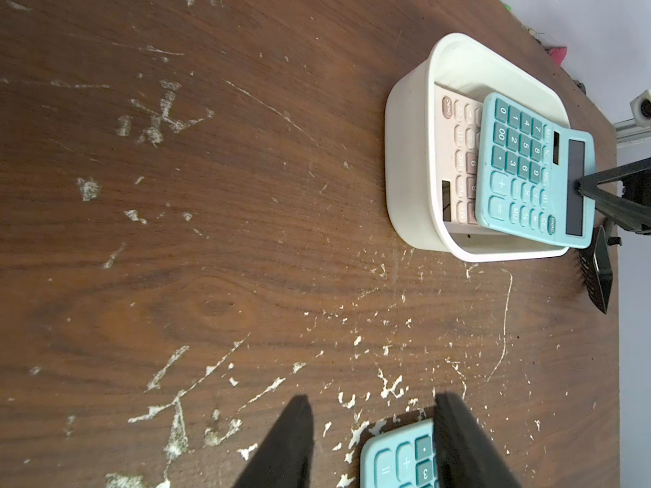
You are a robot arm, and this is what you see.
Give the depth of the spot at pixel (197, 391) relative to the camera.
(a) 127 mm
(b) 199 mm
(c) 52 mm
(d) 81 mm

(b) 199 mm

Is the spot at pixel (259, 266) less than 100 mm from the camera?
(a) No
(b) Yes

(a) No

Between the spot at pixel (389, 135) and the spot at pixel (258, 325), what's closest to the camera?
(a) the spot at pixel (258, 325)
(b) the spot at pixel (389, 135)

(a) the spot at pixel (258, 325)

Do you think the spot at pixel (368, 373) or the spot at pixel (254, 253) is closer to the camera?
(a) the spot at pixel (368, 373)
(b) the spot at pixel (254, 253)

(b) the spot at pixel (254, 253)

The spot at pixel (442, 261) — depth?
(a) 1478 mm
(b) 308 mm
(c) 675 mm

(b) 308 mm

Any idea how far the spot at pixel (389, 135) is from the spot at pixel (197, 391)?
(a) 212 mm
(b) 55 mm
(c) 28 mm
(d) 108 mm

(a) 212 mm

